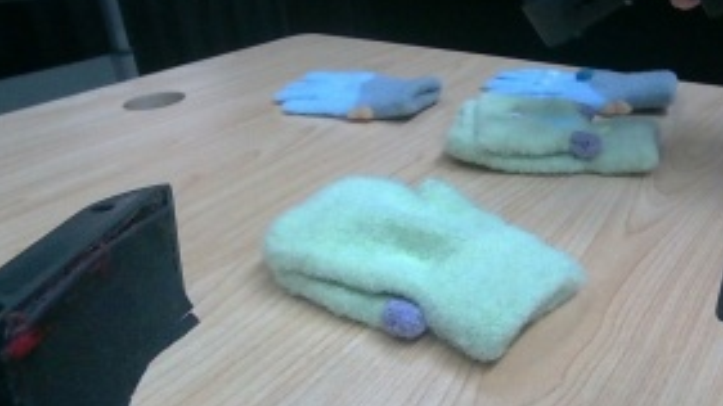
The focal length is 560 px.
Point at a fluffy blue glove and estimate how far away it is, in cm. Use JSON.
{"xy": [356, 93], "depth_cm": 41.3}
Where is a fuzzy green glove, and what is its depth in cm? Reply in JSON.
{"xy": [389, 250], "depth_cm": 20.9}
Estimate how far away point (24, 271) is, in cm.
6.9
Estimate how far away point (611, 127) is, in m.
0.315
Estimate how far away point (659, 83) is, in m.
0.373
